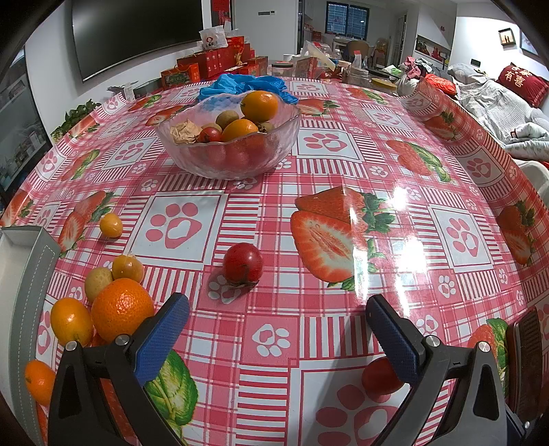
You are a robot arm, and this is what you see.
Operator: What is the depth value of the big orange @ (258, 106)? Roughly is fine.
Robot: 7 in
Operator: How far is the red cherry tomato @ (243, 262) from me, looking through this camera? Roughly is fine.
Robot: 4 in
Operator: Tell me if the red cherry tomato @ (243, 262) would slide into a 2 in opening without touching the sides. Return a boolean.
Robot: true
